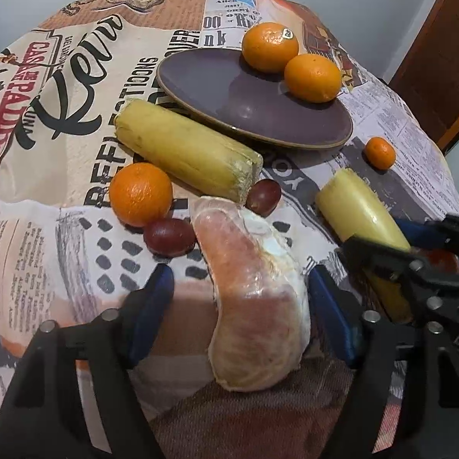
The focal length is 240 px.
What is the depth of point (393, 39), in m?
1.31
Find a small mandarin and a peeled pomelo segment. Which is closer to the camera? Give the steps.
Small mandarin: at (380, 152), depth ~ 19.7 cm
Peeled pomelo segment: at (256, 296), depth ~ 10.1 cm
Comparison: 10.1 < 19.7
Closer to the camera: peeled pomelo segment
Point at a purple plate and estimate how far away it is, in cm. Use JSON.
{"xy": [202, 86], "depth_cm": 20.2}
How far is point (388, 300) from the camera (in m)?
0.12
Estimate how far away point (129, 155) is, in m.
0.15
